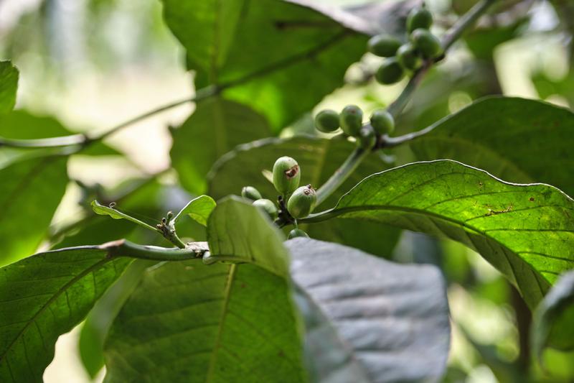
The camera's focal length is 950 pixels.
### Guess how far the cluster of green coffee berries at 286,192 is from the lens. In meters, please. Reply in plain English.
The estimated depth of the cluster of green coffee berries at 286,192 from the camera is 0.366 m.

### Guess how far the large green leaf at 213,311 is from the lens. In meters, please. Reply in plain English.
The estimated depth of the large green leaf at 213,311 from the camera is 0.372 m.

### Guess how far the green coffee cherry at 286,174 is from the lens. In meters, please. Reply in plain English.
The estimated depth of the green coffee cherry at 286,174 from the camera is 0.362 m.

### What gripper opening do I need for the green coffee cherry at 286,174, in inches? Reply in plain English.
The breadth of the green coffee cherry at 286,174 is about 0.4 in.

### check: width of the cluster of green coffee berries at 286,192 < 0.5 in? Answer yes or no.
no

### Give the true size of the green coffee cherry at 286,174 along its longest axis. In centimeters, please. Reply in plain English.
The real-world length of the green coffee cherry at 286,174 comes to approximately 1.4 cm.

